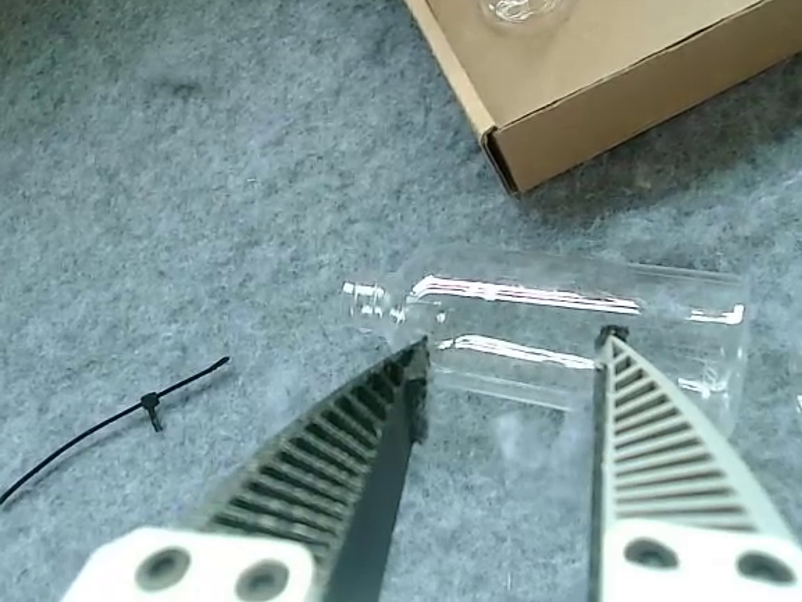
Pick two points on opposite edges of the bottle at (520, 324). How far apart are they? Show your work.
Actual span ≈ 12.6 cm
Edges: (346, 300), (745, 356)
Apparent span = √((745 − 346)² + (356 − 300)²) = 403 px
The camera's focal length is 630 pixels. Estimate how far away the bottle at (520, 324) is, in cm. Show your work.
Depth = focal length × actual span ÷ apparent span = 630 × 12.6 ÷ 403 = 19.7 cm
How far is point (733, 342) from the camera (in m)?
0.18
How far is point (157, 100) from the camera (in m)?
0.28
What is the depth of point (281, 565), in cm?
7.5
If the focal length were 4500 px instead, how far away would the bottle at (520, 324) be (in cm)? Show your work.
Depth = focal length × actual span ÷ apparent span = 4500 × 12.6 ÷ 403 = 140.7 cm
